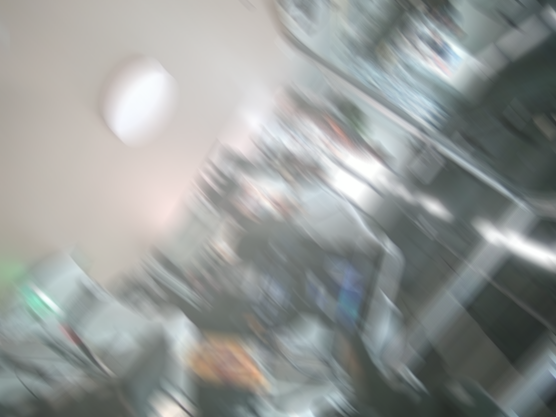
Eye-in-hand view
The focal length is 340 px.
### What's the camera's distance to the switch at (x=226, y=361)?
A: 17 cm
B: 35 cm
A

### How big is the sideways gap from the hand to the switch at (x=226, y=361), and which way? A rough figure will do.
2 cm to the left

